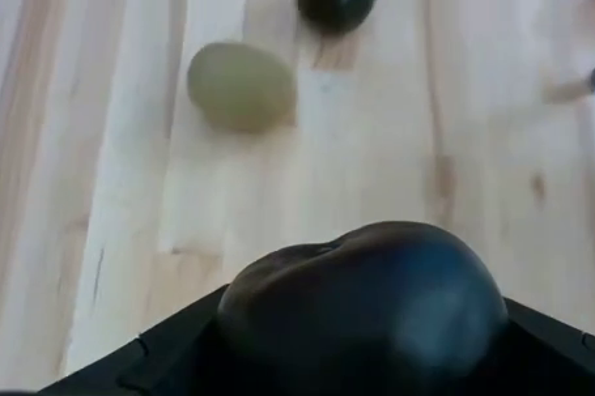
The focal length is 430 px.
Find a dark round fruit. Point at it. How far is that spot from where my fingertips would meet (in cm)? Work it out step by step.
Where the fingertips would meet: pixel (358, 306), depth ≈ 10.9 cm
Dark round fruit: pixel (358, 332), depth ≈ 6.4 cm
Forward = object depth - fingertip depth = 6.4 - 10.9 = -4.5 cm
Right of the fingertips ≈ -0.4 cm
Down from the fingertips ≈ -0.4 cm
Total distance = sqrt(forward^2 + right^2 + down^2) = sqrt((-4.5)^2 + (-0.4)^2 + (-0.4)^2) = 4.5 cm
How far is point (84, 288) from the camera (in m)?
0.267
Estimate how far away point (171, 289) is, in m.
0.269
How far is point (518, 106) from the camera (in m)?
0.312
